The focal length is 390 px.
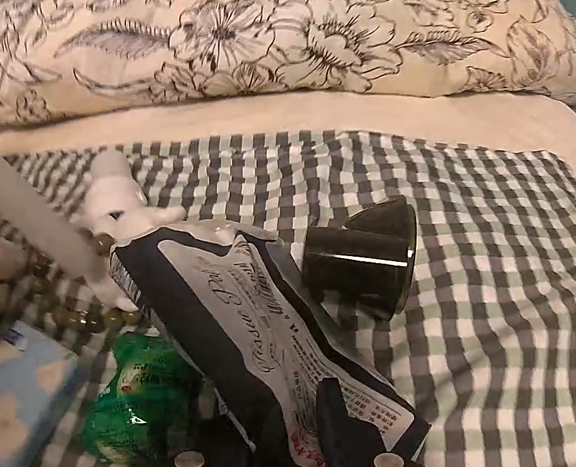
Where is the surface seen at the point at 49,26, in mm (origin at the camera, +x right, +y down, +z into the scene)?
(-266, -247, 337)

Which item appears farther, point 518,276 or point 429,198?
point 429,198

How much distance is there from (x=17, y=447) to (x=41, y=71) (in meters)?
0.389

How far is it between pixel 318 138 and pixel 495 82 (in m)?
0.262

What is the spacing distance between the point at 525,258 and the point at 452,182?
0.261 ft

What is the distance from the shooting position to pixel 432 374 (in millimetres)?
165

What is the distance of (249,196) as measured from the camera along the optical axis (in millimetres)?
268

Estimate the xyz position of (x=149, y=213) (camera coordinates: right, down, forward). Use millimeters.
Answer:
(-74, -12, 201)

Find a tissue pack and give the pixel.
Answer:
(256,318)

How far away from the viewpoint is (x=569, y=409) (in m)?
0.143

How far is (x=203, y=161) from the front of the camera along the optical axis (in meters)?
0.300

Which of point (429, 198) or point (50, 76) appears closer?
point (429, 198)

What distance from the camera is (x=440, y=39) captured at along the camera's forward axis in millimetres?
367

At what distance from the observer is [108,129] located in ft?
1.217

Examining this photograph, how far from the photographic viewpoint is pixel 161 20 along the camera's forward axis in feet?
1.141

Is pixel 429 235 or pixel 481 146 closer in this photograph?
pixel 429 235

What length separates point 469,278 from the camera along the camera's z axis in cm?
20.3
